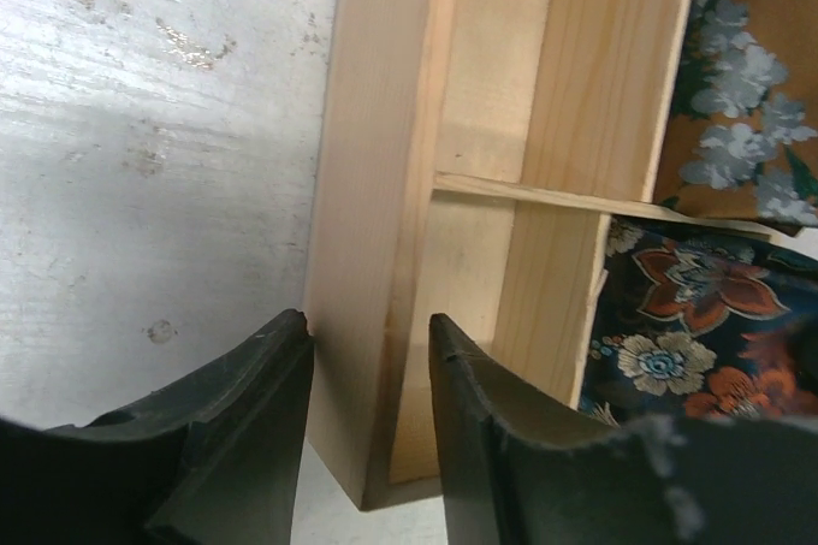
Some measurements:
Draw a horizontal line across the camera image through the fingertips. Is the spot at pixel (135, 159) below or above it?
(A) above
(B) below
A
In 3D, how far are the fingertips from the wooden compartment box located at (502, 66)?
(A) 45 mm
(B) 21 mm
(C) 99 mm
C
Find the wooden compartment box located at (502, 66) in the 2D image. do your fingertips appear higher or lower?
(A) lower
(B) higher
A
